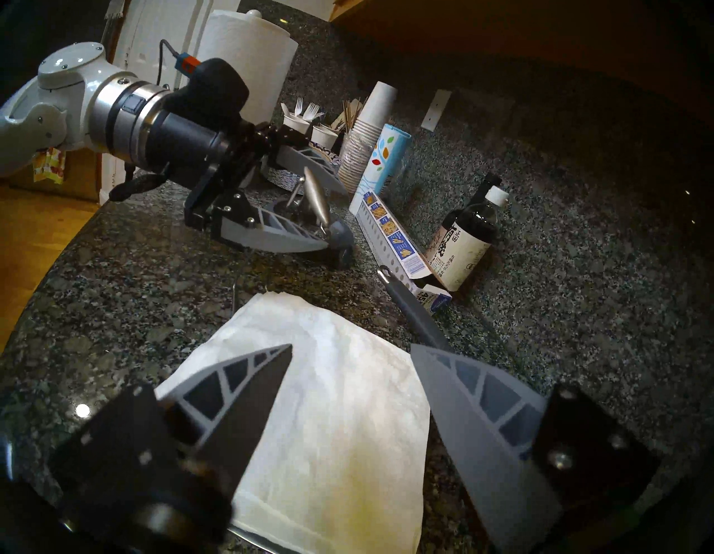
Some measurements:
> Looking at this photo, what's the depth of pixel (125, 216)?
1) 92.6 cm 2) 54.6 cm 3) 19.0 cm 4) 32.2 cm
4
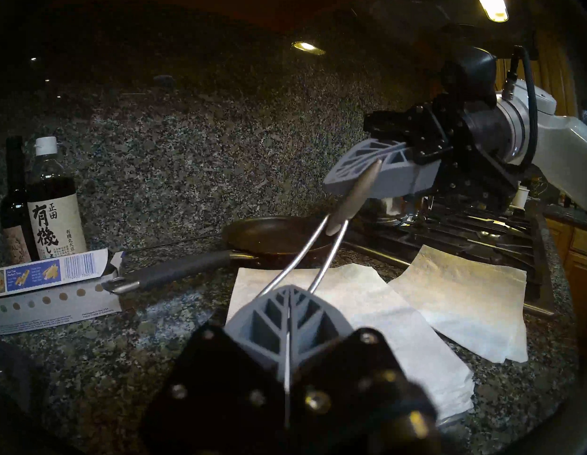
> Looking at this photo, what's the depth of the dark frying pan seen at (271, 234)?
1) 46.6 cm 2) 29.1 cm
1
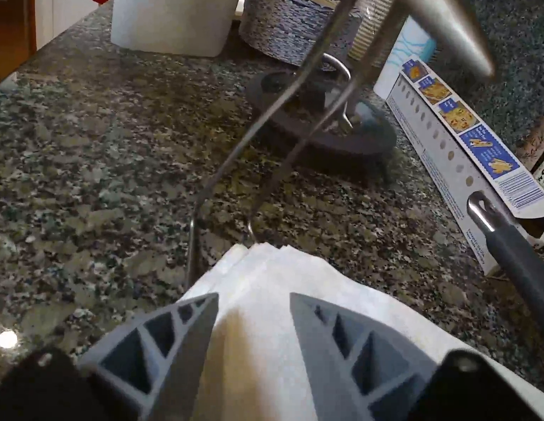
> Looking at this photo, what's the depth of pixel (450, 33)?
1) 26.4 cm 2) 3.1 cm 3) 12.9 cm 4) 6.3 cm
4
